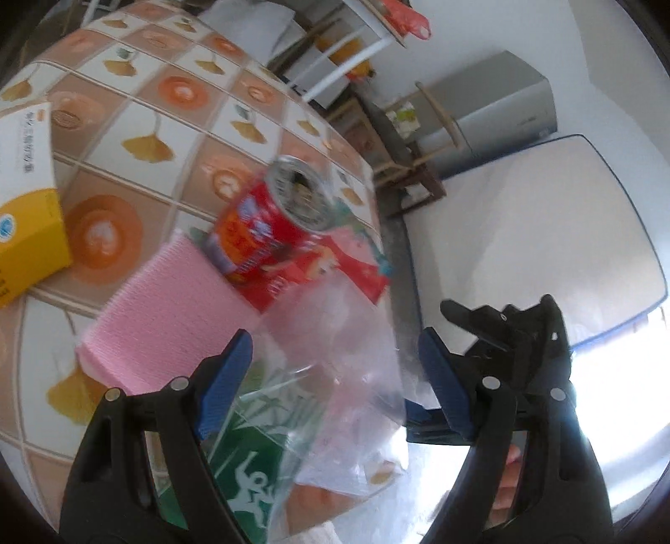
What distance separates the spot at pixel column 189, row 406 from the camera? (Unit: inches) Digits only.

2.5

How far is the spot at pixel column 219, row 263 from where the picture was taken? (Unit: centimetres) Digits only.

17.0

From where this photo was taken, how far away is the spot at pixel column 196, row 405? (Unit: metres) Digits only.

0.063

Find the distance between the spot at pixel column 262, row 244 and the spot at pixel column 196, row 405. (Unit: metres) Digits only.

0.102

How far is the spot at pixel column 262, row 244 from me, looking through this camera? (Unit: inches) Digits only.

5.8

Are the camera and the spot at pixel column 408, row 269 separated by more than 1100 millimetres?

Yep

